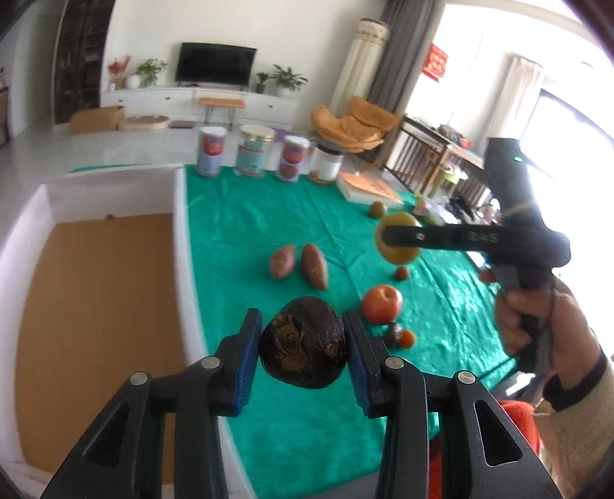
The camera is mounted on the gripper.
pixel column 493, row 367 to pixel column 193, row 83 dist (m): 3.25
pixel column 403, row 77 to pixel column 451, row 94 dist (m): 0.72
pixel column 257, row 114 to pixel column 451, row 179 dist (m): 2.19
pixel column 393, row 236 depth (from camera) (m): 0.20
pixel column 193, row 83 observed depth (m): 2.13
